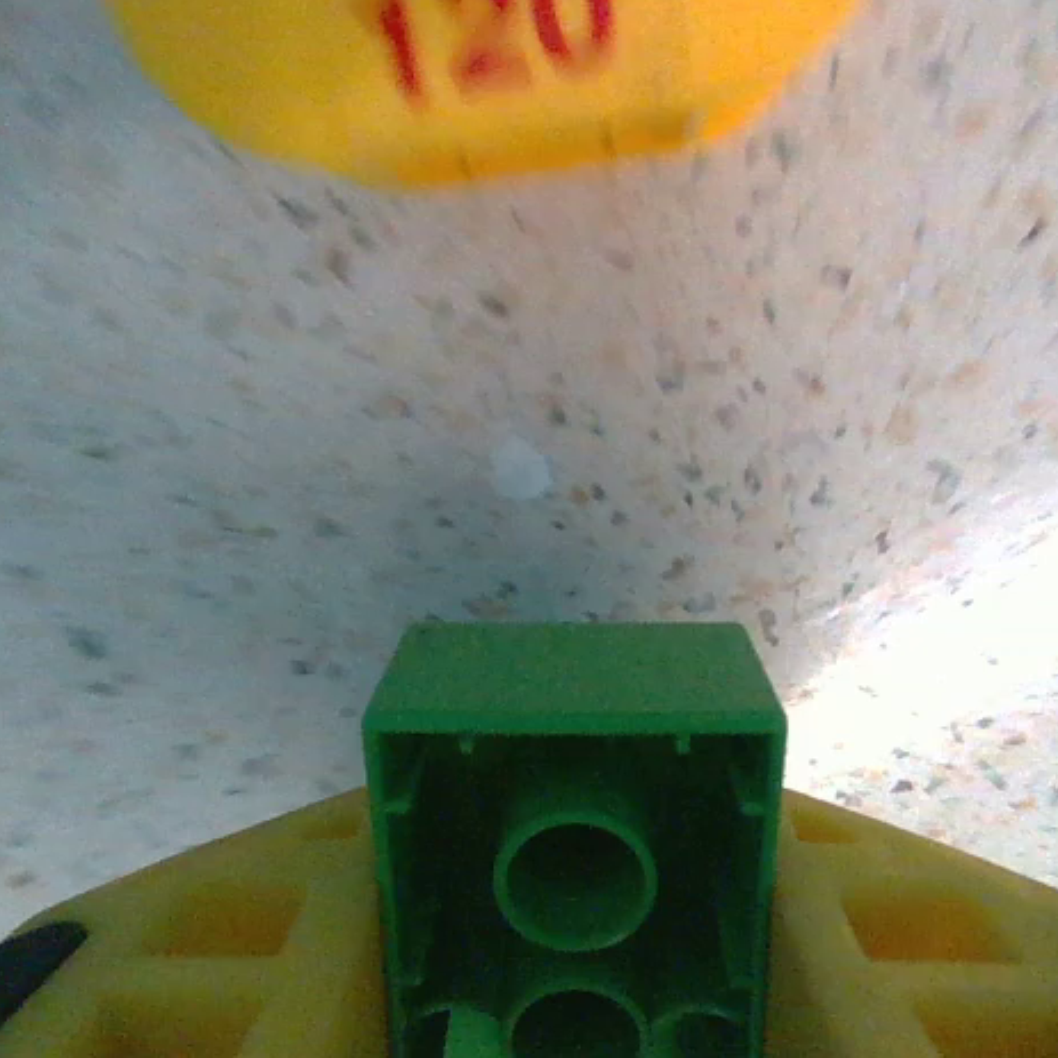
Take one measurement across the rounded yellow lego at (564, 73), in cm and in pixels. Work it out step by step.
Real size ~ 5.1 cm
Edges: (147, 73), (791, 73)
Apparent size = 791 - 147 = 644 px
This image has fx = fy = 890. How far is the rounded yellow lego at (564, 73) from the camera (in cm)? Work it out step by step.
Depth = focal length * real size / apparent size = 890 * 5.1 / 644 = 7.0 cm
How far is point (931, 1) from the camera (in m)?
0.093
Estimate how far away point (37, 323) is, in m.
0.108
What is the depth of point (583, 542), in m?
0.111
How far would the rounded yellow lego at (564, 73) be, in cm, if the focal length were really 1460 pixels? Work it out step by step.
Depth = focal length * real size / apparent size = 1460 * 5.1 / 644 = 11.6 cm
